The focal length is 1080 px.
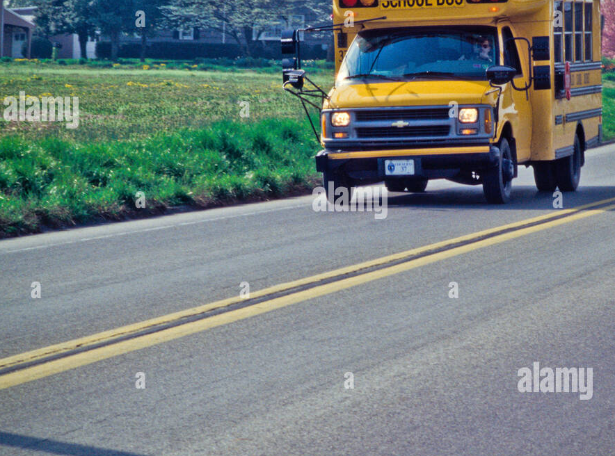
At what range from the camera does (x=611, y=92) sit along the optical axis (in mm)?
38378

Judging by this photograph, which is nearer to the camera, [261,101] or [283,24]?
[261,101]

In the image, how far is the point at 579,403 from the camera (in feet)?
18.6

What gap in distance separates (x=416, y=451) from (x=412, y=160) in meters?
8.93

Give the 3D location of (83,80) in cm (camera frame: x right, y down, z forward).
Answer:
(-978, -642, 4770)

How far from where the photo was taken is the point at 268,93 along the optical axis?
4202 cm

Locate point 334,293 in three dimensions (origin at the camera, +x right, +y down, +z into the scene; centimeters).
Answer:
(21, 51, 836)

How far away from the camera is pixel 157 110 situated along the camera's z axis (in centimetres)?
3085

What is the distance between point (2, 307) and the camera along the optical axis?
26.2ft

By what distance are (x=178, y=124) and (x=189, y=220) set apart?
42.1 feet

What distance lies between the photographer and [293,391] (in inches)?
229

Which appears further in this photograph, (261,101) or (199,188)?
(261,101)

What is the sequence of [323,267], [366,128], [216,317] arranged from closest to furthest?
[216,317] < [323,267] < [366,128]

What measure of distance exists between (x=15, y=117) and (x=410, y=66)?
15557 mm

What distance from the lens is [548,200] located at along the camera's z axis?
1485 centimetres

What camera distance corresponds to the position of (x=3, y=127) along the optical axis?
24.0 m

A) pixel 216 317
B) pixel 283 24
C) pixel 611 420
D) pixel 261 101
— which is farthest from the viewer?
pixel 283 24

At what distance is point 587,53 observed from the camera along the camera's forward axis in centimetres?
1704

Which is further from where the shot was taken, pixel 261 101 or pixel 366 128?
pixel 261 101

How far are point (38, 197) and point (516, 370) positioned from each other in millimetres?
8920

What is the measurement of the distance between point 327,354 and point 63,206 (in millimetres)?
7334

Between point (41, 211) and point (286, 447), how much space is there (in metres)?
8.52

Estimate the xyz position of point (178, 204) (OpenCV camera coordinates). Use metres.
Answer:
(-1.75, -0.32, 14.78)
